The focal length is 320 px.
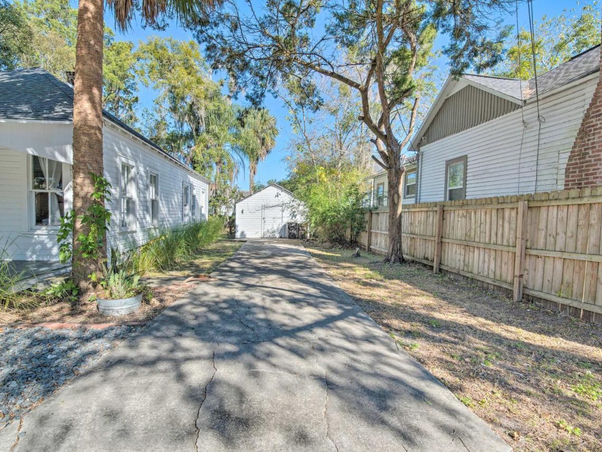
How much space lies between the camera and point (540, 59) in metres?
20.7

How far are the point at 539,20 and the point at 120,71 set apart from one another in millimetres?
26574

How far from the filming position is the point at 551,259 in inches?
190

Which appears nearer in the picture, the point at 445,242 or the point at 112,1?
the point at 112,1

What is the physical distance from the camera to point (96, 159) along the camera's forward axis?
463cm

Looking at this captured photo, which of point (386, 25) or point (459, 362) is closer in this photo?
point (459, 362)

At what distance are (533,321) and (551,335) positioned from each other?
1.72ft

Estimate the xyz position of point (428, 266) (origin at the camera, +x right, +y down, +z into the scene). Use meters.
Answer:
(3.31, 1.07, 8.44)

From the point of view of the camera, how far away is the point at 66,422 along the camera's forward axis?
2048 mm

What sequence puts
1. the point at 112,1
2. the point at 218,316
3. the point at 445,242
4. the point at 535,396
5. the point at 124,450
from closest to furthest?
the point at 124,450, the point at 535,396, the point at 218,316, the point at 112,1, the point at 445,242

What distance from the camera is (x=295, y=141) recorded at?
26.5 metres

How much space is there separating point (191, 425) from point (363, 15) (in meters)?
9.44

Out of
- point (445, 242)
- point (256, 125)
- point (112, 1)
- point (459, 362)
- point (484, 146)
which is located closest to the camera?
point (459, 362)

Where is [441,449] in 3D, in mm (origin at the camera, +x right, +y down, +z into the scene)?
(853, 1366, 1971)

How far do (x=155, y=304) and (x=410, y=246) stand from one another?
7112 millimetres

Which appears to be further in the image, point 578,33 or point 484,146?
point 578,33

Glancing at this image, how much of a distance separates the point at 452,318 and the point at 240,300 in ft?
10.6

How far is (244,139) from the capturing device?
26816 mm

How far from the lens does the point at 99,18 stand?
15.4ft

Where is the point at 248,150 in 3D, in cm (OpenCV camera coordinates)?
(-472, -667, 2761)

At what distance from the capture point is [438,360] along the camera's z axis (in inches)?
127

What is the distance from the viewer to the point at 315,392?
2.53m

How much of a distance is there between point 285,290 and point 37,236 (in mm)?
5647
